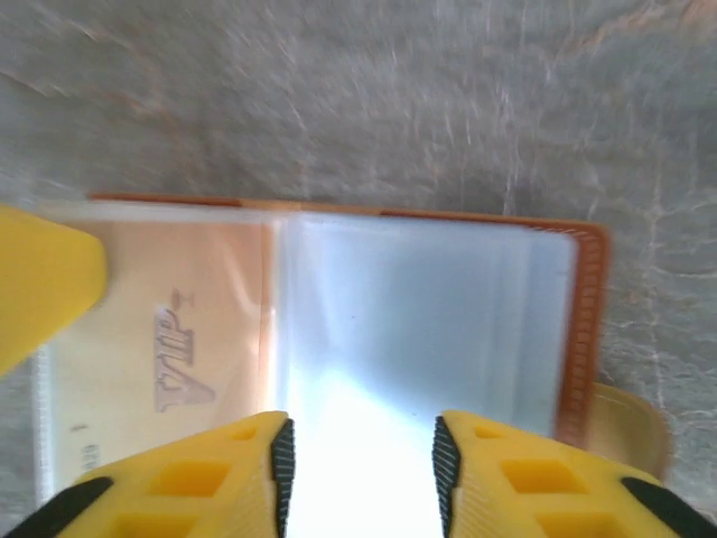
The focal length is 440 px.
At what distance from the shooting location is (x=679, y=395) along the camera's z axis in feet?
0.361

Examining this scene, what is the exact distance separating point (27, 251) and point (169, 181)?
0.211 ft

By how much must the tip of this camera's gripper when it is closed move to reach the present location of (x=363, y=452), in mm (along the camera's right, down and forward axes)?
(0, 20, 35)

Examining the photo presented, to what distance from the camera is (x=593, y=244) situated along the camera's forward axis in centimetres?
11.0

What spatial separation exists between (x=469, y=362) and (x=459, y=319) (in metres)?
0.012

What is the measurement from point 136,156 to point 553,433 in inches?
6.01

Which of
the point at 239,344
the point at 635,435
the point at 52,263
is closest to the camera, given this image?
the point at 52,263

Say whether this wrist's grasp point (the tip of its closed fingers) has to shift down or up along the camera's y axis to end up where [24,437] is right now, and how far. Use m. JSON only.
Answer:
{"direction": "down", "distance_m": 0.033}

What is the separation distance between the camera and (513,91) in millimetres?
112

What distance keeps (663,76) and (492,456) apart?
9.7cm

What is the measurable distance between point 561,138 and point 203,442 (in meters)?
0.106

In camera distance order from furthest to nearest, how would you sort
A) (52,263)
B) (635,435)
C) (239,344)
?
1. (239,344)
2. (635,435)
3. (52,263)

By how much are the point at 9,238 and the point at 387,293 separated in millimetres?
84

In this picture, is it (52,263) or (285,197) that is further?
(285,197)

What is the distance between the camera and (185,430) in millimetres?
142

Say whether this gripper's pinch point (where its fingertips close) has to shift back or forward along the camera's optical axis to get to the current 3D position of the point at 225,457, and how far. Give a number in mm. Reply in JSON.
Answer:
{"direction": "back", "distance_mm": 24}

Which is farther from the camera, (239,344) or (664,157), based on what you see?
(239,344)

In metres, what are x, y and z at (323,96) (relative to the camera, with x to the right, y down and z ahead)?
(-0.011, -0.048, 0.126)

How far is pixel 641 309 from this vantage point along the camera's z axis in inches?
4.34

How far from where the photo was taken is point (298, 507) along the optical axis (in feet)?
0.452

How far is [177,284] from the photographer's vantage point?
141 mm

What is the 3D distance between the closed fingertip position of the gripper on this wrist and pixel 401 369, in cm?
3.2

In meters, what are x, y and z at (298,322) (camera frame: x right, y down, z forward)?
(-0.019, 0.017, 0.130)

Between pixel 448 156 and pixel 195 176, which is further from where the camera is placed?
pixel 195 176

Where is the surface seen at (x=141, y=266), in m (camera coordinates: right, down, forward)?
(-0.073, 0.000, 0.144)

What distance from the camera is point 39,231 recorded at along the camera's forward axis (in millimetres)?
86

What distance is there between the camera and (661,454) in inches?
4.40
